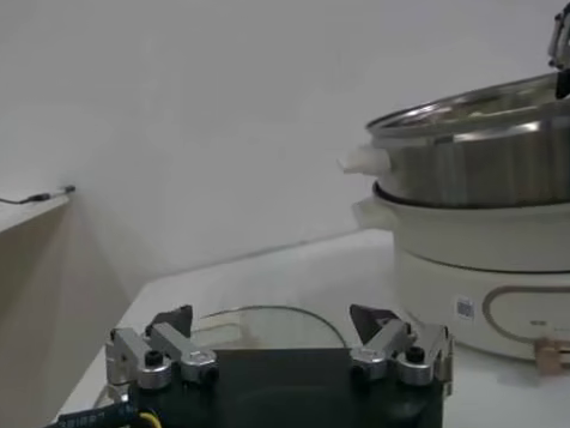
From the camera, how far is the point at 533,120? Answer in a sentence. The estimated depth of the point at 533,120 from the camera is 28.7 cm.
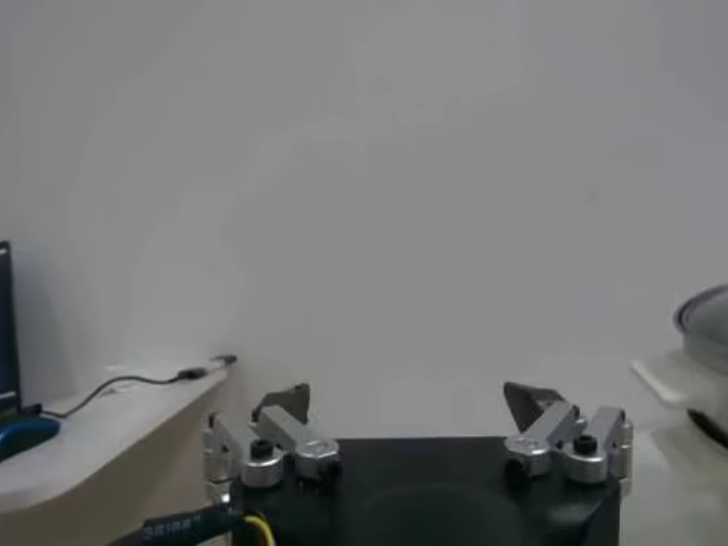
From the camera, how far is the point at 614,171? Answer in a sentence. The estimated depth of the point at 614,171 from the camera is 62.8 cm.
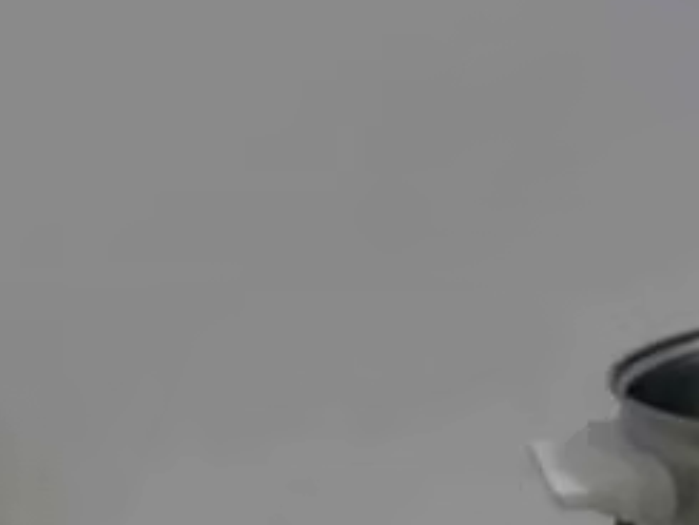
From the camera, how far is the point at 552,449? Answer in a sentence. The estimated depth of the point at 552,449 from the camera is 41.4 cm.
